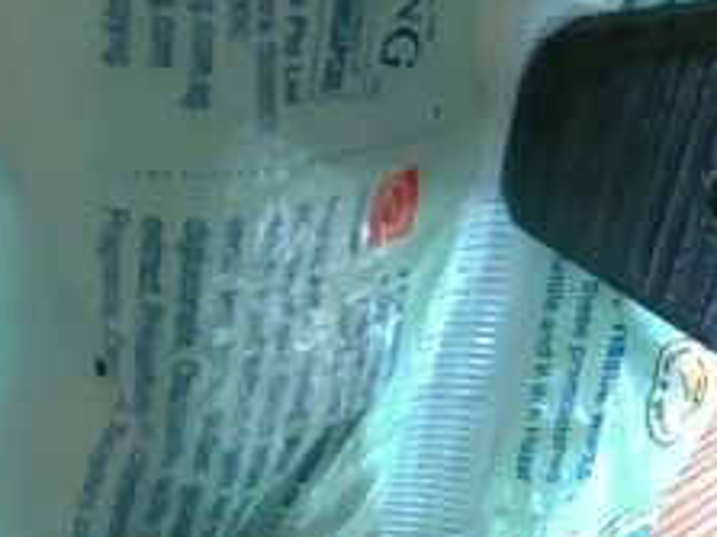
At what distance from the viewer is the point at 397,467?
9.5cm

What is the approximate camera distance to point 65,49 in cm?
6.2

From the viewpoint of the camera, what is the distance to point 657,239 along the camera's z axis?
0.271ft

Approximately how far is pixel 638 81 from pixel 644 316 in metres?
0.03

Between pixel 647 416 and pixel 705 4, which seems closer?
pixel 705 4

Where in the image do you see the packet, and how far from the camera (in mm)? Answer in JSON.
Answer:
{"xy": [223, 191], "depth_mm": 68}

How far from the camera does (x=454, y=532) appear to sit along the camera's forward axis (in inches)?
4.02

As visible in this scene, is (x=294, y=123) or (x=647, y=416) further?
(x=647, y=416)

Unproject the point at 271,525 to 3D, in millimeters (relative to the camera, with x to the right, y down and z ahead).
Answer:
(-7, 21, 86)

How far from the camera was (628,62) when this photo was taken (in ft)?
0.26

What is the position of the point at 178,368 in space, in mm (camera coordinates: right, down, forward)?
(-13, 7, 74)

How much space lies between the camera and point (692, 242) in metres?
0.08

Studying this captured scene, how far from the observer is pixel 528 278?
9.4cm

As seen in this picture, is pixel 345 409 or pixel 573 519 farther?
pixel 573 519

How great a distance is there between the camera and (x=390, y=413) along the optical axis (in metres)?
0.09

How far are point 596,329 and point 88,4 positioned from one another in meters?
0.06
